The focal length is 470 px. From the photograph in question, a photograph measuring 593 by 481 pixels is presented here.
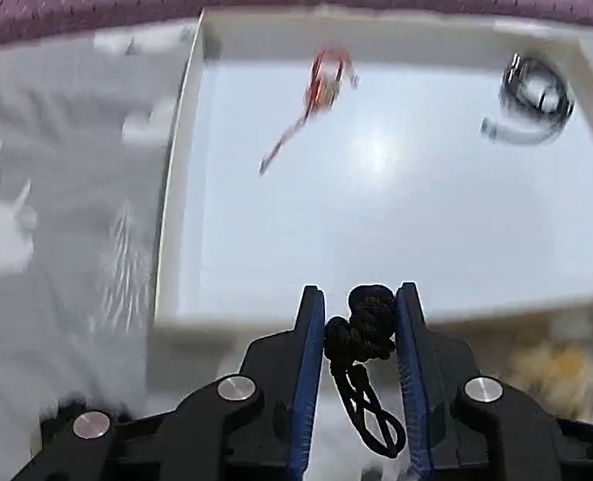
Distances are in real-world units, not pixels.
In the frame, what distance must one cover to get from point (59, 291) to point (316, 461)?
176mm

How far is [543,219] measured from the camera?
0.970ft

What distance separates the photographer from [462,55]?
35.4 centimetres

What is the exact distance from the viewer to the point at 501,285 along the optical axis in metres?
0.27

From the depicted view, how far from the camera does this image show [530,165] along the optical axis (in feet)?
1.04

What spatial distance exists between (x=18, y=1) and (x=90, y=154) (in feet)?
2.89

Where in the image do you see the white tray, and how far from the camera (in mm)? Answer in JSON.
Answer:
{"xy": [177, 186], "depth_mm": 282}

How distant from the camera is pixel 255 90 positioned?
33.8 cm

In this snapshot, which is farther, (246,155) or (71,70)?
(71,70)

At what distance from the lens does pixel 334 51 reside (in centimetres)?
35.0

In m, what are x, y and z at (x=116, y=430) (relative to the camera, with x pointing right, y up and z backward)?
(-0.030, -0.032, -0.070)

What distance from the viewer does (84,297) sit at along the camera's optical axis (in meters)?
0.26

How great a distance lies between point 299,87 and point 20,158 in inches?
8.62

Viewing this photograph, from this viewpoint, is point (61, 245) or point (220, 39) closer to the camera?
point (61, 245)

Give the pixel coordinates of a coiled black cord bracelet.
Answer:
(533,90)

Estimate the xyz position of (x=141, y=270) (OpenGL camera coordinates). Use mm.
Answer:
(-92, -19, -273)

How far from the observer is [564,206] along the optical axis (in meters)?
0.30

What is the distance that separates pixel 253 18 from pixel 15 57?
0.22 metres

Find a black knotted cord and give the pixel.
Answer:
(363, 331)

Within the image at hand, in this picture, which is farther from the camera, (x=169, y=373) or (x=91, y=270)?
(x=91, y=270)
